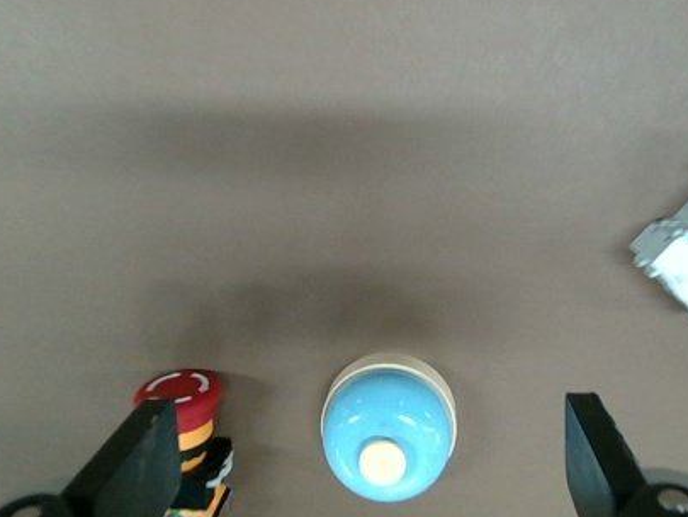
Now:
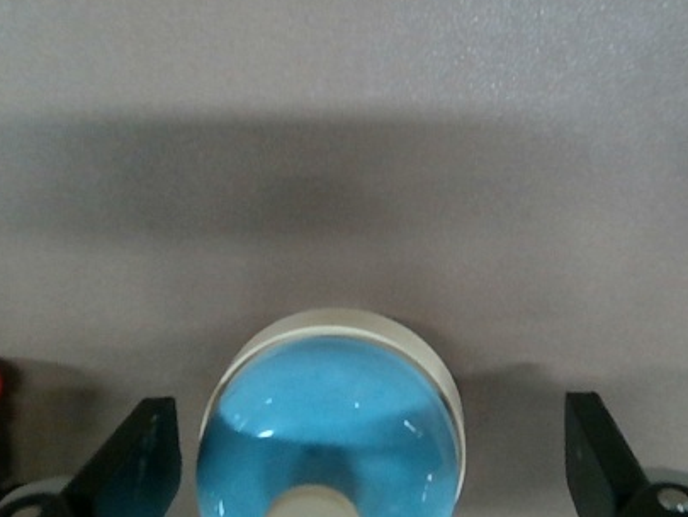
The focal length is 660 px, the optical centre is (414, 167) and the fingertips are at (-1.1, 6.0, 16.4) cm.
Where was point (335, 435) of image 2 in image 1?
[393, 417]
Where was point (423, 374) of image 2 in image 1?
[435, 390]
